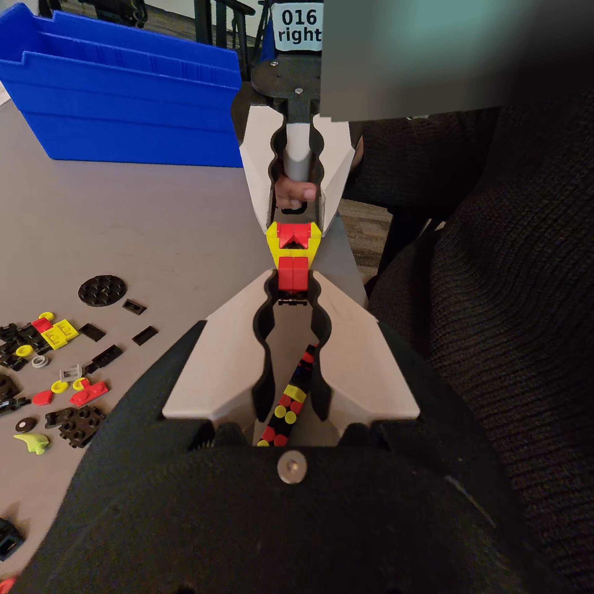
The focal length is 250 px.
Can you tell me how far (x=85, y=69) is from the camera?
0.804 ft

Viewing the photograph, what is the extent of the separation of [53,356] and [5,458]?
0.059 m

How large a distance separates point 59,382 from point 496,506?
222 millimetres

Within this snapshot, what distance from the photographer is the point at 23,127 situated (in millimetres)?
327

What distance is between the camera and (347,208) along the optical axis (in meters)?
1.796

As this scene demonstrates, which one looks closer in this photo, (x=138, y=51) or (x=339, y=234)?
(x=339, y=234)

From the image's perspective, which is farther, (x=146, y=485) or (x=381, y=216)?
(x=381, y=216)

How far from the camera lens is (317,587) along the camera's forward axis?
37 millimetres

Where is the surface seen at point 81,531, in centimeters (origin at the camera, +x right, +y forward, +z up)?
(-3.9, 4.5, -4.2)

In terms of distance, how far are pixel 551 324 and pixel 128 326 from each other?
0.277 metres

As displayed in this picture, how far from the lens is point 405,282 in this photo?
244mm

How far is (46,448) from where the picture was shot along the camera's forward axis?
0.141 meters

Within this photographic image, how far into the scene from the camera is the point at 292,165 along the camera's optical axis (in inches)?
8.57

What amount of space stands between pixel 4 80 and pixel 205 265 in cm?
25.1

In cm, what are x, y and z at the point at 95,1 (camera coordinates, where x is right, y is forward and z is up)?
(-175.5, 216.6, 257.0)

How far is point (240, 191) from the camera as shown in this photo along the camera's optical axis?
350 mm

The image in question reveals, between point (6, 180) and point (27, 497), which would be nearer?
point (27, 497)
